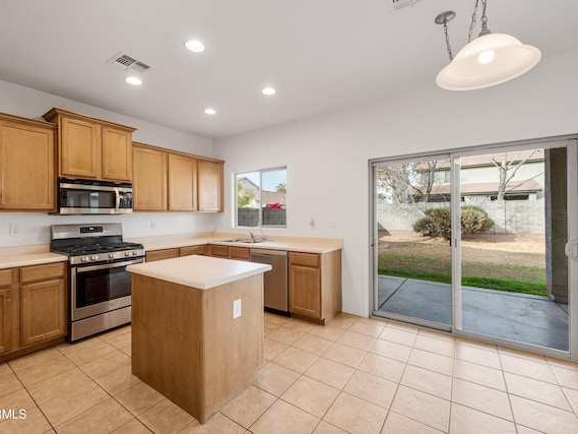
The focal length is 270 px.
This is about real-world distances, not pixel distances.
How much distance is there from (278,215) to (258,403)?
288 centimetres

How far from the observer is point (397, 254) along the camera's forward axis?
3552 mm

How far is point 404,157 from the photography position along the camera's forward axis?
3342 mm

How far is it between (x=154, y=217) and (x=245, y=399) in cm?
319

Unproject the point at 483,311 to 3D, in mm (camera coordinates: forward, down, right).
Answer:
(3207, 1082, 2212)

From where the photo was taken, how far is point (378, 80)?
296 centimetres

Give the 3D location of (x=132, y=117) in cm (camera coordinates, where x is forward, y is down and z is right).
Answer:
(394, -148, -234)

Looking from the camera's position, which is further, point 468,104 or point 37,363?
point 468,104

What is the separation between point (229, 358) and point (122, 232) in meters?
2.77

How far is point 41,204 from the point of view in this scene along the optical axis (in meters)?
2.77

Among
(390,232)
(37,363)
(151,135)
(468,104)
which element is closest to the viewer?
(37,363)

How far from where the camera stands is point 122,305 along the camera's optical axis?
3120 mm

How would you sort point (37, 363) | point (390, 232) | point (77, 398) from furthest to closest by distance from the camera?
point (390, 232) → point (37, 363) → point (77, 398)

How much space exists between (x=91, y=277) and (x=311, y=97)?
3.24 m

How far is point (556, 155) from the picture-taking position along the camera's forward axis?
2.66m

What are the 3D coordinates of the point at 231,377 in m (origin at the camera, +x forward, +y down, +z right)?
(1.94, 1.16, -0.42)

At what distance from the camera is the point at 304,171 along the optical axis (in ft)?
13.3

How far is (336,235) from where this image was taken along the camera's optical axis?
3.76m

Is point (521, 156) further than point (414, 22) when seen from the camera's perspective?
Yes

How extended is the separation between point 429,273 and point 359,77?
241 centimetres

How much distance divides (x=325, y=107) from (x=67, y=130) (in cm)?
306

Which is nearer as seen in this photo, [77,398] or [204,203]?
[77,398]

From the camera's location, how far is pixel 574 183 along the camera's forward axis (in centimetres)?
255
